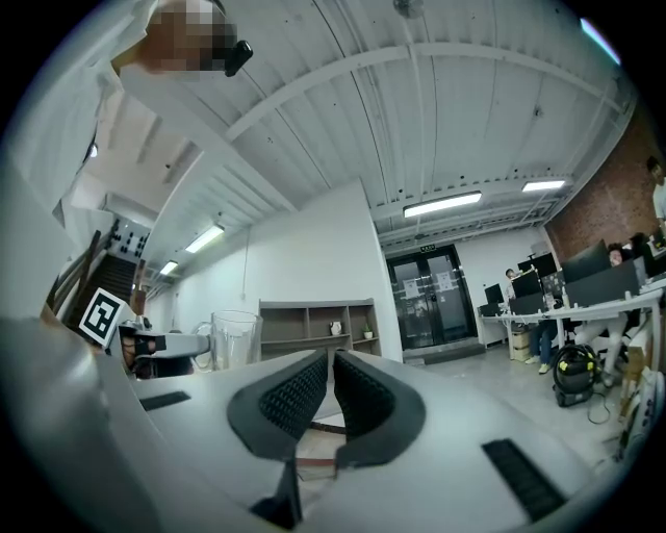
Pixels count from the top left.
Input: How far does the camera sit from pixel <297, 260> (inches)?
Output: The depth is 74.5 inches.
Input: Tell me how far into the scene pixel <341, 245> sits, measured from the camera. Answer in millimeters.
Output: 1703 millimeters.
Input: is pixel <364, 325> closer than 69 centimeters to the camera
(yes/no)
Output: No
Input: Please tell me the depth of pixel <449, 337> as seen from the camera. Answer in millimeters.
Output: 3026 millimeters or so.
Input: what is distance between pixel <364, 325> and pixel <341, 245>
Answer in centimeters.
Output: About 86.8 centimeters.
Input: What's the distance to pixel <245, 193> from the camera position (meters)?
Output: The camera is 1.903 meters from pixel <245, 193>.
